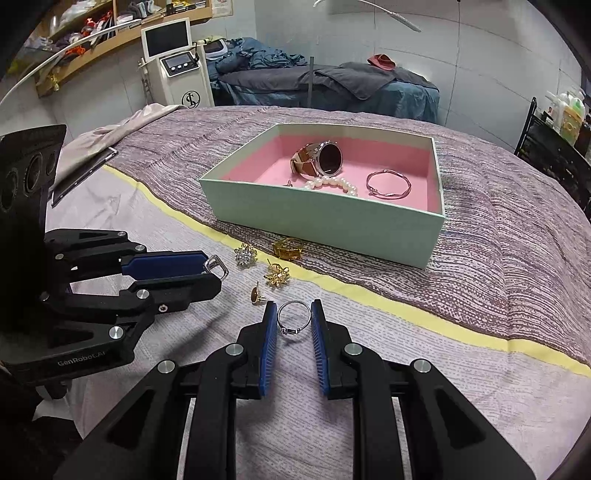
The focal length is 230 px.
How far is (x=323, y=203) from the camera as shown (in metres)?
0.146

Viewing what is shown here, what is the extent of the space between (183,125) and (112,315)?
1.892 ft

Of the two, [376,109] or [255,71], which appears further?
[255,71]

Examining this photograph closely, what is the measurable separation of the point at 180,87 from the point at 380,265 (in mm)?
1565

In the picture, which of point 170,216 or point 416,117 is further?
point 416,117

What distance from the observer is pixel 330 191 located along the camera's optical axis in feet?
0.748

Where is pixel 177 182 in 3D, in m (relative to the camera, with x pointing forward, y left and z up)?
(0.284, 0.169, 0.095)

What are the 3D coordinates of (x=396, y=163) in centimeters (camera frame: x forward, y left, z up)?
(23.4, -11.9, 10.0)

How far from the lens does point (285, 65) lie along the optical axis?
4.306ft

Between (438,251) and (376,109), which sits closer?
(438,251)

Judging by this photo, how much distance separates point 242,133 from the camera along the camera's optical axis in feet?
1.226

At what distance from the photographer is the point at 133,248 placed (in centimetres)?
12.2

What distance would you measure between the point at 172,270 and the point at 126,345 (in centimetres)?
7.2

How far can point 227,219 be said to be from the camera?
212 millimetres

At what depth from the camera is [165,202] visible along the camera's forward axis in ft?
0.840

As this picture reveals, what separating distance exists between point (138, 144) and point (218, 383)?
619 millimetres

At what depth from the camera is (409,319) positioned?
0.123 m
